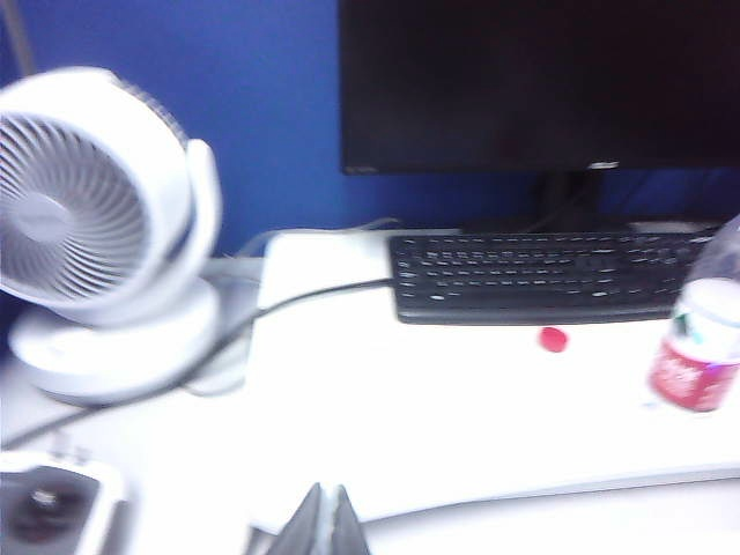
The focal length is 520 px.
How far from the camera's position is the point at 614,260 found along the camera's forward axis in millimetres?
651

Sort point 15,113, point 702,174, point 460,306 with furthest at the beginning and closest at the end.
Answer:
1. point 702,174
2. point 460,306
3. point 15,113

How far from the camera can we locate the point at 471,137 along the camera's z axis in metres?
0.58

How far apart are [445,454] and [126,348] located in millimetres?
335

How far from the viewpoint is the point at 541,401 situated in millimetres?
485

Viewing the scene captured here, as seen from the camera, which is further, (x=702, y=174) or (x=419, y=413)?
(x=702, y=174)

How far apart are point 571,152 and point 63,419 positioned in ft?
2.00

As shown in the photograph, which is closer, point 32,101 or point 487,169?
point 32,101

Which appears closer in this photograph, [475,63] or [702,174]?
[475,63]

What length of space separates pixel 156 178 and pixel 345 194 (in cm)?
32.9

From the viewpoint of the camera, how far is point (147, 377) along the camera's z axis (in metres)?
0.53

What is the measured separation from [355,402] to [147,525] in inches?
7.60

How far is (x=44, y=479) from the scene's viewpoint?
39.4 centimetres

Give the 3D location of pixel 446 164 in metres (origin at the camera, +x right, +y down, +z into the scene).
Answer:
(0.077, -0.131, 0.601)

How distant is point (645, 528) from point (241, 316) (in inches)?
19.12

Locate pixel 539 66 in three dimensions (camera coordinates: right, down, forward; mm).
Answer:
(166, -221, 549)

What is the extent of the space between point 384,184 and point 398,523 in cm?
46.8

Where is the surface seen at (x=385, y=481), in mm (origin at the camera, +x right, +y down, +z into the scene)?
(4, 156, 404)

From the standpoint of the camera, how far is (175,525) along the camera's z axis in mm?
426

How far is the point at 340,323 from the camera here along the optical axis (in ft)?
1.89

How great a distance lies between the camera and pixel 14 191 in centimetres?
44.0

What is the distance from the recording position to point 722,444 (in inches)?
17.69

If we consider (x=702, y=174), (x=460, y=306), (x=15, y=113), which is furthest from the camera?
(x=702, y=174)
